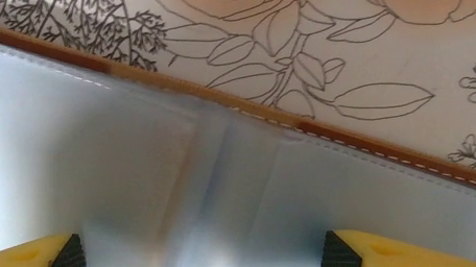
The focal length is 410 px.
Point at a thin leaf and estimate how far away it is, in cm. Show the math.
Pixel: (372, 101)
Opposite edges: (334, 101), (428, 101)
Span in the image = 428 - 334 = 94 px
True span ≈ 2.0 cm
Distance from the camera = focal length × true span / span in the image = 410 × 2.0 / 94 = 8.7 cm
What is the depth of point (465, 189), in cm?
8.9
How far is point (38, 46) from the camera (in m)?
0.094
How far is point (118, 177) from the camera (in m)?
0.093
